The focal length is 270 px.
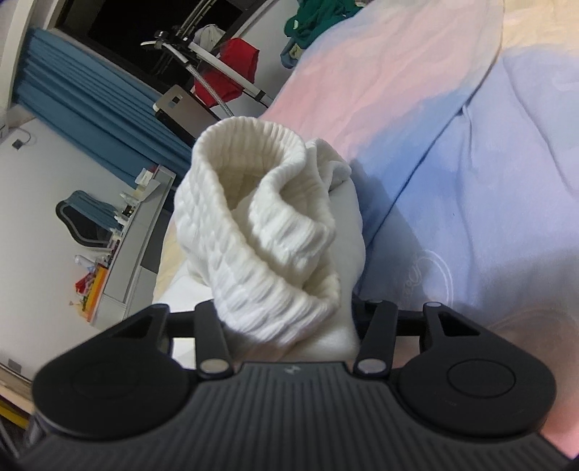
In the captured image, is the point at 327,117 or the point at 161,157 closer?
the point at 327,117

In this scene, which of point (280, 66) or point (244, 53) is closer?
point (244, 53)

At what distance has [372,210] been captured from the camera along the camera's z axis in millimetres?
230

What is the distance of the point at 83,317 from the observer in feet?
3.976

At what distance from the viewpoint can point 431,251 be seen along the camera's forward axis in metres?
0.167

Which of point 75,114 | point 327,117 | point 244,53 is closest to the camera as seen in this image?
point 327,117

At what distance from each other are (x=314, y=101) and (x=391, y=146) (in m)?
0.230

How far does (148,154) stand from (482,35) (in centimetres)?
213.2

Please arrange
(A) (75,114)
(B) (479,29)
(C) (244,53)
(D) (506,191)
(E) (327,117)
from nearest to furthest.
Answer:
(D) (506,191)
(B) (479,29)
(E) (327,117)
(C) (244,53)
(A) (75,114)

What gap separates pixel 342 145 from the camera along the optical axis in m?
0.319

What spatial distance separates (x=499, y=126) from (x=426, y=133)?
0.246ft

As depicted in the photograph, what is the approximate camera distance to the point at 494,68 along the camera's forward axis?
182 mm

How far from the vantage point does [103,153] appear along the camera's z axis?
1750mm

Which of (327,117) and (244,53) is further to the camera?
(244,53)

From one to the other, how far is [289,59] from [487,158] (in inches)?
56.68

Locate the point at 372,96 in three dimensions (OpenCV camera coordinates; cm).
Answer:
(10.1, -16.9, 31.6)

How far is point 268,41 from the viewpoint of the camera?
1374 mm

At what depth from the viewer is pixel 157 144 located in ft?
5.822

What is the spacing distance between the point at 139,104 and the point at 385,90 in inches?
72.78

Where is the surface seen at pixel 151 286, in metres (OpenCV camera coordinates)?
(-0.791, 0.329, 1.314)

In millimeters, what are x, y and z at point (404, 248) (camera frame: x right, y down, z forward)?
(80, 16, 187)

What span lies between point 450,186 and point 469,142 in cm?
4.1

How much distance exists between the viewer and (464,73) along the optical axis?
21.4cm
